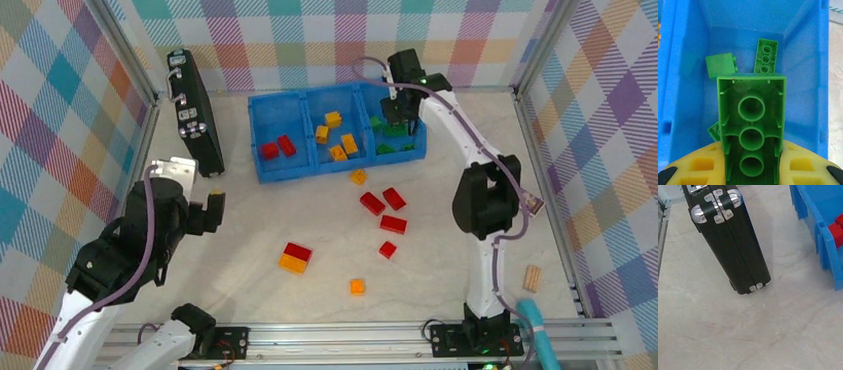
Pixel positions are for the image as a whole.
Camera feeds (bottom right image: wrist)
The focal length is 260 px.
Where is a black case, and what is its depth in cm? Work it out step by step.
Location: (728, 228)
Endpoints: (689, 215), (739, 191)
Size in the image = sqrt((739 - 689)^2 + (215 - 191)^2) = 55 px
Physical size ≈ 6.4 cm
Depth = focal length * physical size / size in the image = 260 * 6.4 / 55 = 30.3 cm
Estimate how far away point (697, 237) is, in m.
0.584
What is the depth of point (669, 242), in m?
0.597
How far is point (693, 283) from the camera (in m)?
0.518
